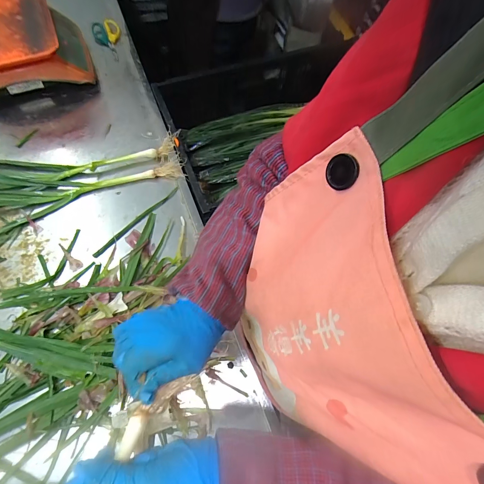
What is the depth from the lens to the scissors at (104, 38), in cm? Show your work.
Edge pixels: (114, 20), (114, 57)
True size across the line of sight ~ 10.3 cm
Size in the image = 57 - 20 = 37 px
Focal length ~ 290 px
Depth = focal length * true size / size in the image = 290 * 10.3 / 37 = 80.7 cm
